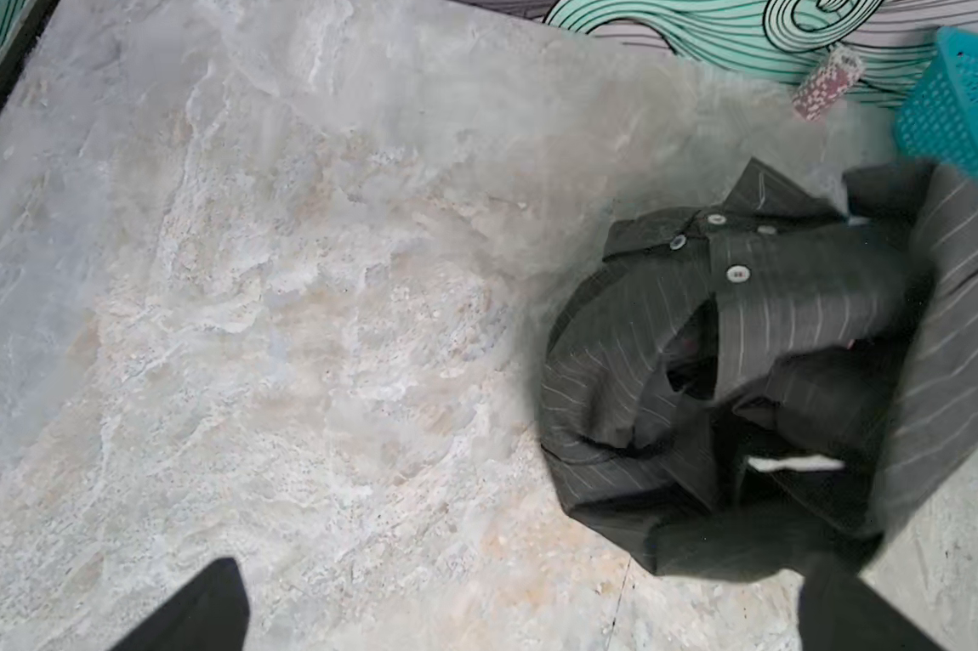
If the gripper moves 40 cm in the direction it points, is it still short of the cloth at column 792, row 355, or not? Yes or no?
no
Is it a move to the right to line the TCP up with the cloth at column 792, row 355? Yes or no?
yes
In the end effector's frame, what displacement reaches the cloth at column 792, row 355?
right by 14.3 cm / down by 9.1 cm / forward by 18.0 cm
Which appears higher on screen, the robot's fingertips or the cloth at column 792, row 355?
the cloth at column 792, row 355
